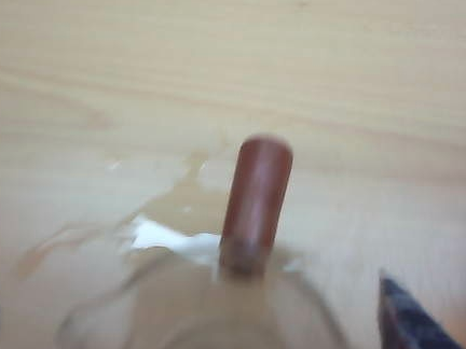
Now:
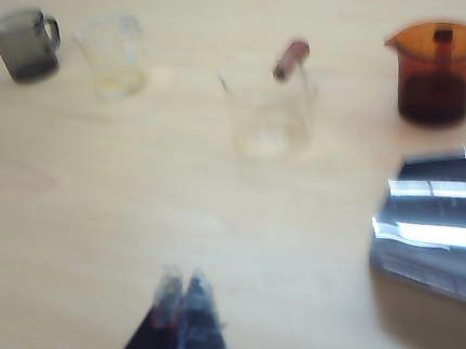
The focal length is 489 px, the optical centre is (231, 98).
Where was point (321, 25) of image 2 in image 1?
[282, 62]
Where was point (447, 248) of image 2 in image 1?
out of view
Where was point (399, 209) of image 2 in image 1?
out of view
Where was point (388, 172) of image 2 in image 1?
out of view
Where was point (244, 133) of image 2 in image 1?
out of view
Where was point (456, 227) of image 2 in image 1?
out of view
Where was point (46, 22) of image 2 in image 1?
out of view
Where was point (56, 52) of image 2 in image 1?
out of view
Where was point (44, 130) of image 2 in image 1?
out of view
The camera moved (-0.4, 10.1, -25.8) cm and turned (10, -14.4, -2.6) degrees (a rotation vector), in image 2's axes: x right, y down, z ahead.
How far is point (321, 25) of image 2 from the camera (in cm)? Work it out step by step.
In image 1: (282, 62)
Lens distortion: small
Without the rotation = (282, 62) rotated by (-10, 14.4, 2.6) degrees = (413, 154)
Parallax in y = 154 - 25 = 129 px
Pixels from centre = 154 - 98 = 56 px
Depth = (focal length × move down - pixels from centre × move ahead) / parallax = (489 × 10.1 - 56 × (-25.8)) / 129 = (4938.9 - (-1444.8)) / 129 = 6383.7 / 129 = 49.5 cm
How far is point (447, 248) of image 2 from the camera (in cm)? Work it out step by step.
In image 1: out of view, so can't triangulate
Estimated depth ≈ 24.9 cm
